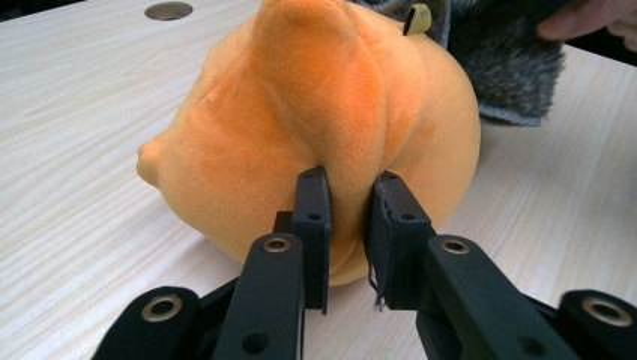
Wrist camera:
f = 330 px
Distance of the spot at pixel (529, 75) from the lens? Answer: ~0.162 metres
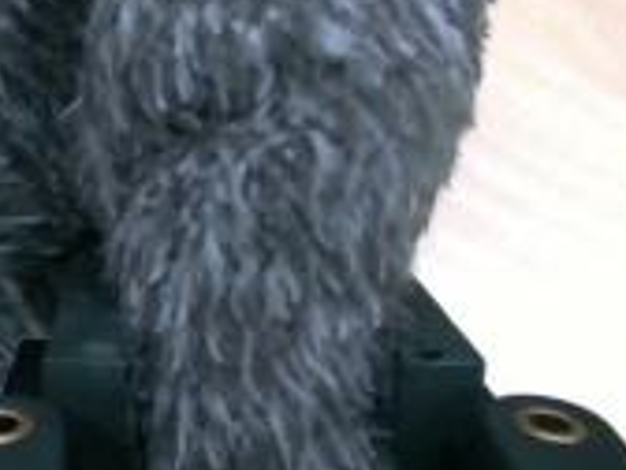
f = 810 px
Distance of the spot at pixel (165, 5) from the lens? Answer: ~0.077 metres
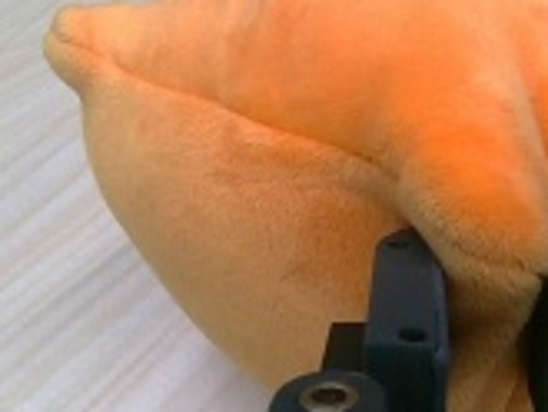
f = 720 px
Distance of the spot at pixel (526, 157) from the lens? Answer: ~0.087 metres
